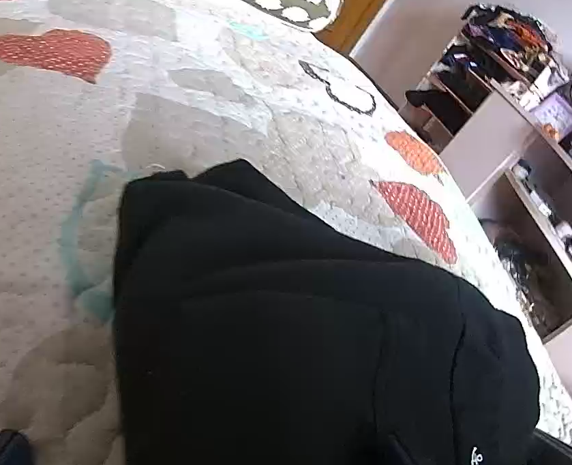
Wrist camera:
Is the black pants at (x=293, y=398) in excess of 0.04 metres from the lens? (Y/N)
Y.
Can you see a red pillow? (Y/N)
N.
